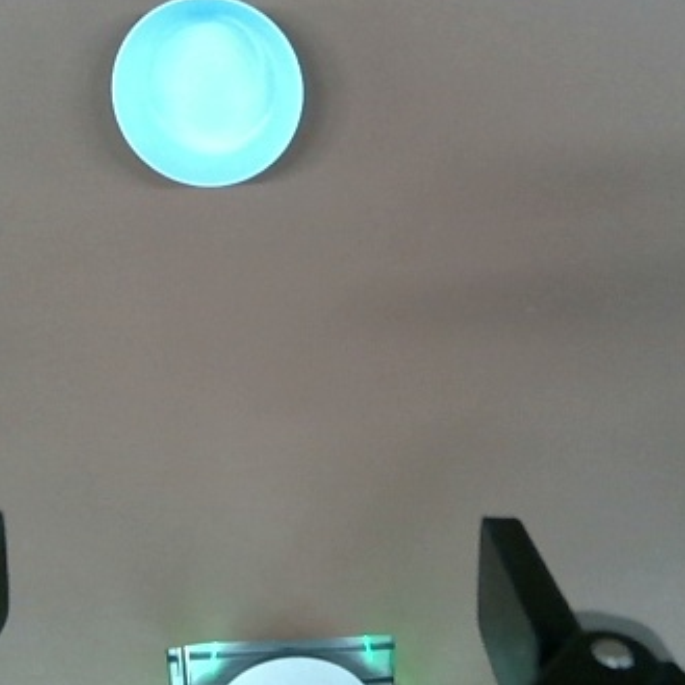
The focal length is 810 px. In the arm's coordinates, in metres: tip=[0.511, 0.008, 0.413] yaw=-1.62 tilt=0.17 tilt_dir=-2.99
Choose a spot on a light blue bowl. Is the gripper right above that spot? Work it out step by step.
Light blue bowl: pixel (207, 78)
Spot straight below the gripper: (260, 173)
Error right in the picture ≈ -0.035 m
Error up in the picture ≈ 0.059 m
Picture right, in the arm's axes = (cos(yaw), sin(yaw)) = (cos(-1.62), sin(-1.62)) = (-0.049, -0.999)
Picture up, in the arm's axes = (-sin(yaw), cos(yaw)) = (0.999, -0.049)
Move = error right · picture right + error up · picture up = -0.035 · (-0.049, -0.999) + 0.059 · (0.999, -0.049) = (0.061, 0.032) m
New position = tip + move = (0.511, 0.008) + (0.061, 0.032) = (0.572, 0.040) m
Distance to move = √(0.061² + 0.032²) = 0.069 m
Lined up (within 0.02 m)? 0.069 ≥ 0.02, so no
